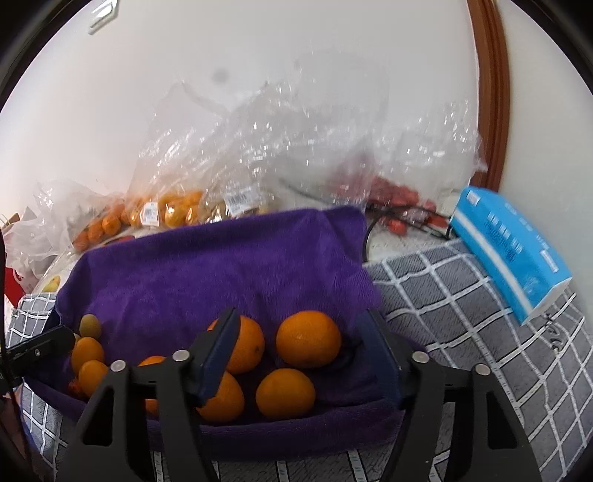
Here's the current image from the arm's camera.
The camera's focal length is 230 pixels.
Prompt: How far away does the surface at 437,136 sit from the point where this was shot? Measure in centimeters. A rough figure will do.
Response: roughly 27cm

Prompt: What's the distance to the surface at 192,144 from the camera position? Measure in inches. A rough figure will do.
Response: roughly 11in

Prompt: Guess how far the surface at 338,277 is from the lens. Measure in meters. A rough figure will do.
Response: roughly 0.16m

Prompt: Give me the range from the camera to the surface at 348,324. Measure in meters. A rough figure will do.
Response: roughly 0.14m

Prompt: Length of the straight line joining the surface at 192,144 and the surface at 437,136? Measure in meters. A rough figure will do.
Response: roughly 0.38m

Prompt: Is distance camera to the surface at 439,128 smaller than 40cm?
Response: yes

